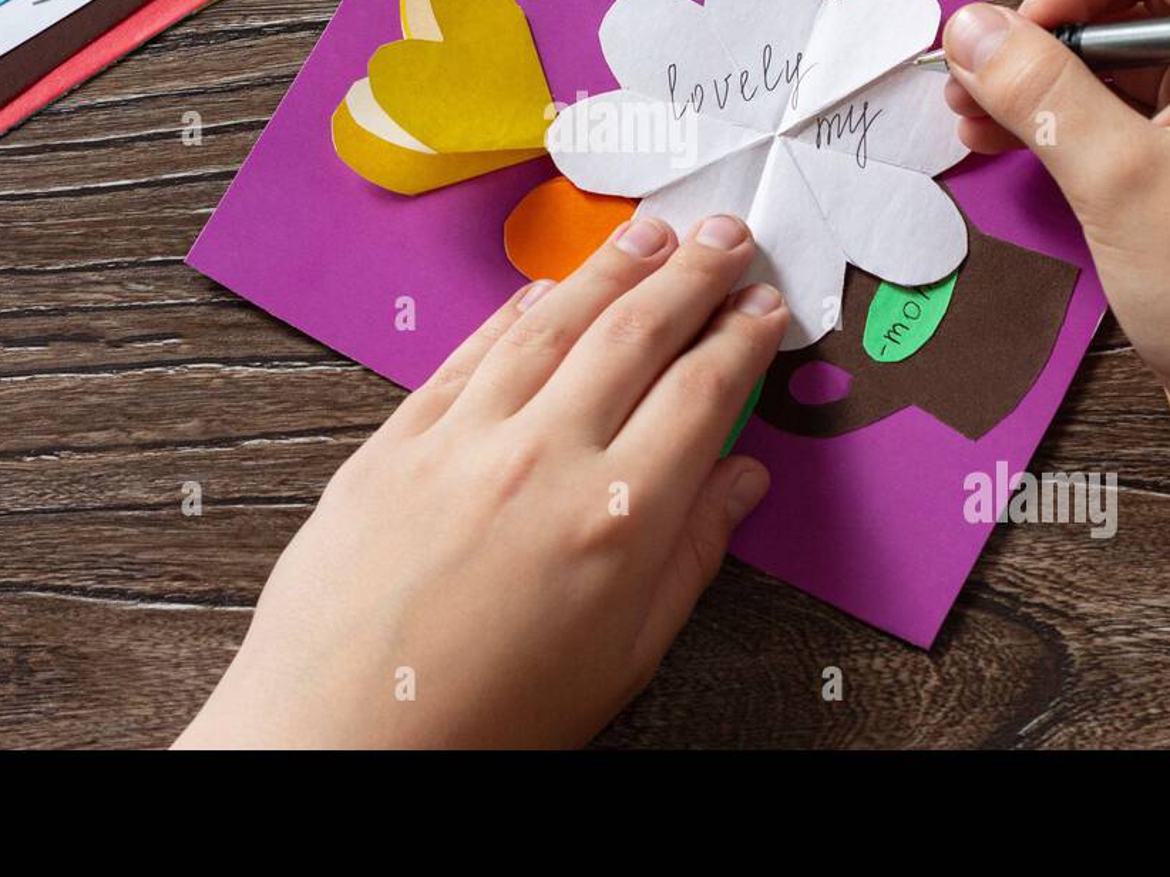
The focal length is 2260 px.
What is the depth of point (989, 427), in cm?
57.5
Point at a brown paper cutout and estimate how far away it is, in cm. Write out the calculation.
Position in the image: (952, 359)
Edge pixels: (767, 422), (1075, 289)
Size in pixels = sqrt((1075 - 767)**2 + (422 - 289)**2) = 335 px
Physical size ~ 8.6 cm
Distance = focal length * physical size / size in pixels = 2260 * 8.6 / 335 = 58.0 cm
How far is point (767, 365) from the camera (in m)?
0.570
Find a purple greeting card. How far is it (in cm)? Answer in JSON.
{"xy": [456, 268], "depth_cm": 58.8}
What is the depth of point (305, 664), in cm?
54.3
